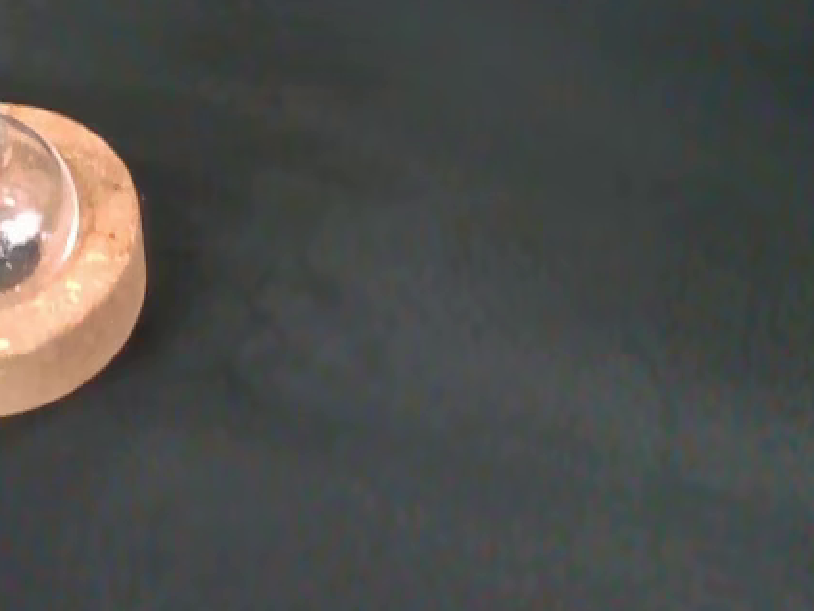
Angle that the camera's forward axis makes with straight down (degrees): 33
